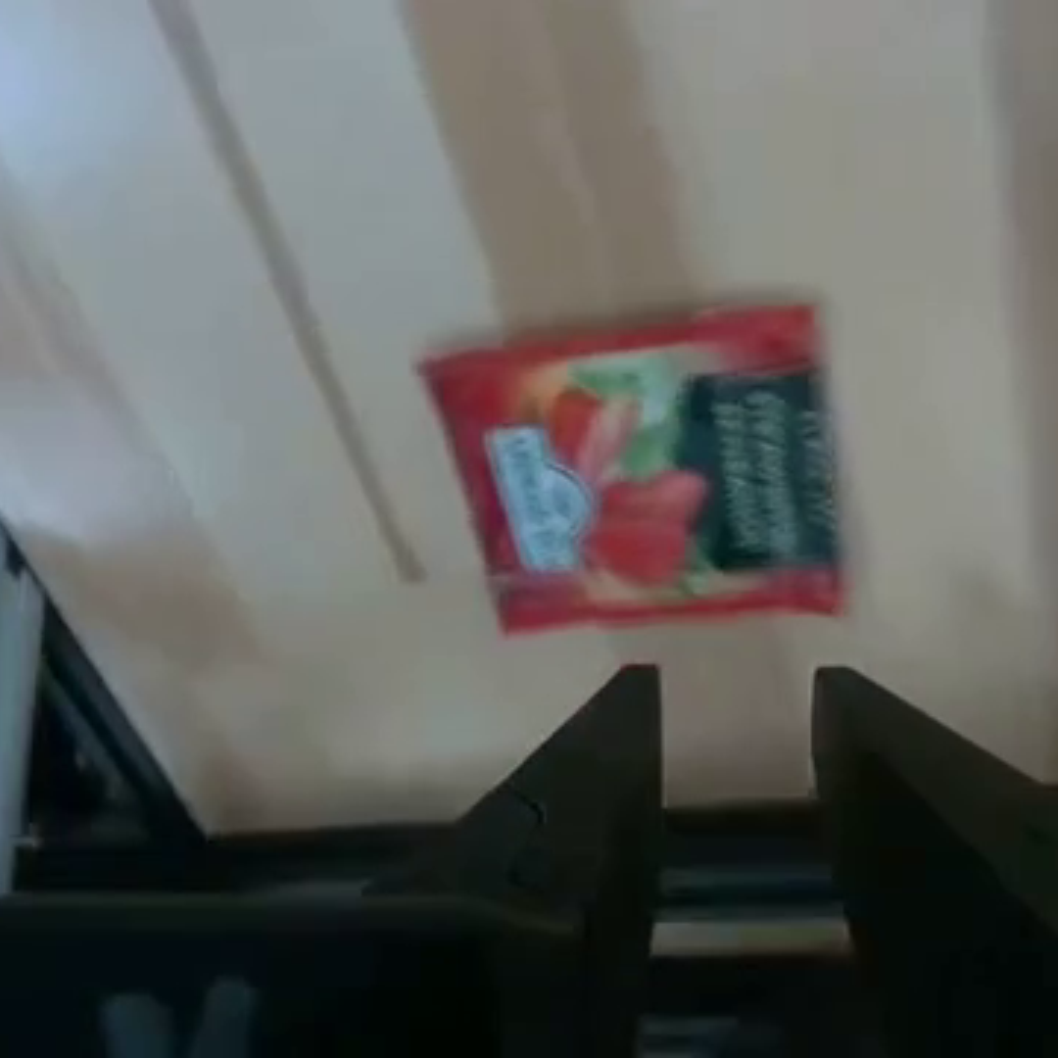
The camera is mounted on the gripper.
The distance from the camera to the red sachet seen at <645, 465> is 18.9 cm.
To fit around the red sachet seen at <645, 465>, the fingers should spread 7.5 cm.
